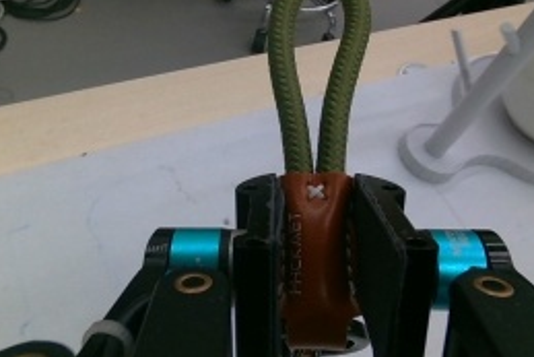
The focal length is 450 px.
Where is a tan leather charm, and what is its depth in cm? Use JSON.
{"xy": [318, 306], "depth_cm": 9.5}
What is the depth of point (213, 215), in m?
0.345
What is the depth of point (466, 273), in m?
0.073
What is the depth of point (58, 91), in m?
1.159
